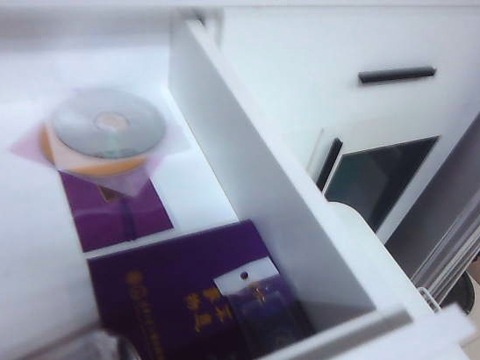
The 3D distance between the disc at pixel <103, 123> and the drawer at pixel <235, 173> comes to 18 centimetres.
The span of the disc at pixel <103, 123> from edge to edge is 8 centimetres.
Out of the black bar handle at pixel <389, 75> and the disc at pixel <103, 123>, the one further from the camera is the black bar handle.
